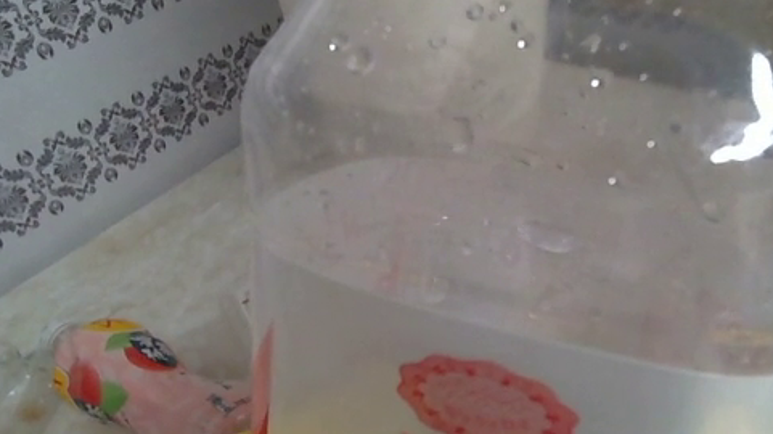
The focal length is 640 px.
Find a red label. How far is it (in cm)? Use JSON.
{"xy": [495, 410], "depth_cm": 5.0}
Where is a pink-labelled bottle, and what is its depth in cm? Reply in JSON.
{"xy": [580, 393], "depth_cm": 4.9}
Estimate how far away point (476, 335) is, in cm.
5.0
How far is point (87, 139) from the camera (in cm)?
60.5
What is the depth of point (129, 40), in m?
0.61
